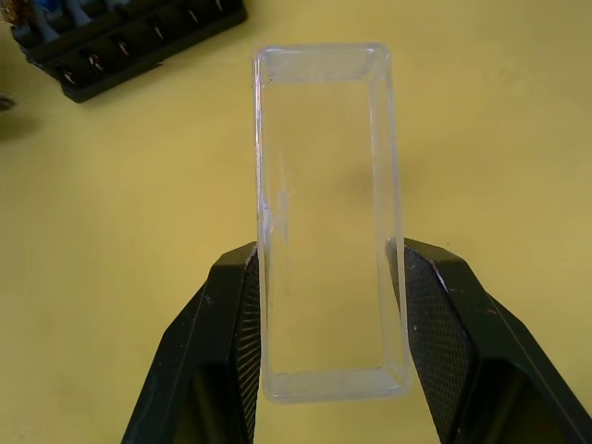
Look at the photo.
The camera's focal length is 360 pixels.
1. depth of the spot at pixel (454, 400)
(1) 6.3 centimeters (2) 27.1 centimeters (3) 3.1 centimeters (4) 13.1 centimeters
1
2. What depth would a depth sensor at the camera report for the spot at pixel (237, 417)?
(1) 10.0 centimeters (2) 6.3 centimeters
2
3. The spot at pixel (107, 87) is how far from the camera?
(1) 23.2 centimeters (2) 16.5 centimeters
2
